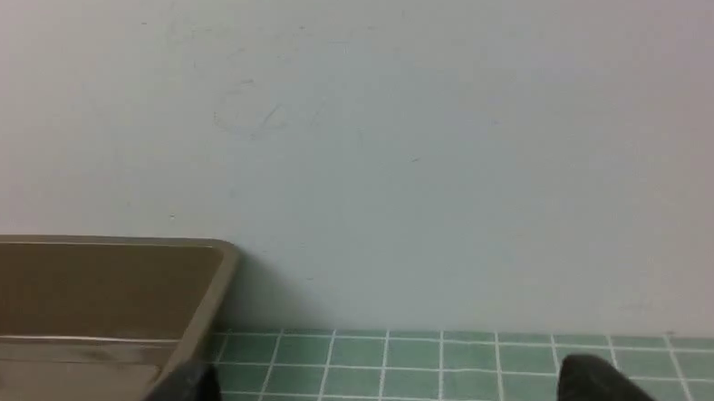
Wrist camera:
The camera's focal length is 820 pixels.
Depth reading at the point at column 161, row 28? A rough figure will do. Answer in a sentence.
The distance between the lens and the point at column 161, row 28 is 64 centimetres.
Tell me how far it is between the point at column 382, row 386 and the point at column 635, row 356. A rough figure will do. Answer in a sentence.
The distance from the point at column 382, row 386 to the point at column 635, row 356 is 21 centimetres.
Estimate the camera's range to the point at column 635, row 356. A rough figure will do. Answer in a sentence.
The range from the camera to the point at column 635, row 356 is 69 centimetres.
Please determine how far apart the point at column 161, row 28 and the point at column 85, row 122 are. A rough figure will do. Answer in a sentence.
Measured point to point, the point at column 161, row 28 and the point at column 85, row 122 are 11 centimetres apart.
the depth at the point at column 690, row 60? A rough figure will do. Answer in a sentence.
In camera coordinates, the point at column 690, row 60 has a depth of 61 centimetres.
